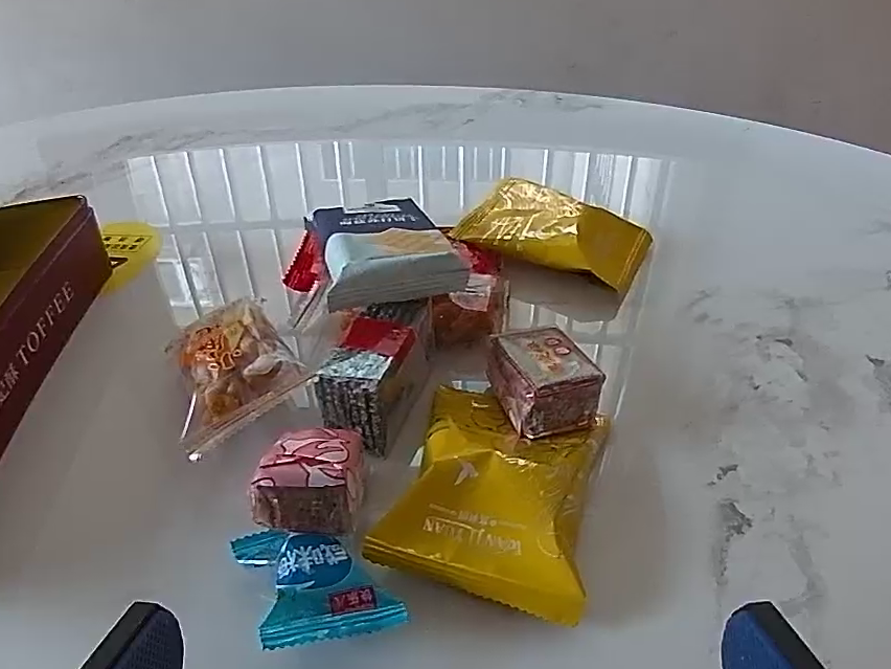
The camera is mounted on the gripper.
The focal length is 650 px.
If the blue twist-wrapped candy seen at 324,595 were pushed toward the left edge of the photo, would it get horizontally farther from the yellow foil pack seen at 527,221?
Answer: yes
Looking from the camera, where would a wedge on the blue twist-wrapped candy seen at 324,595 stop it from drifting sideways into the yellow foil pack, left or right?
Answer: right
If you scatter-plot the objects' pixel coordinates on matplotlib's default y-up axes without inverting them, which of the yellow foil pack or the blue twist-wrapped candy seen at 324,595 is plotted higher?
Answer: the blue twist-wrapped candy
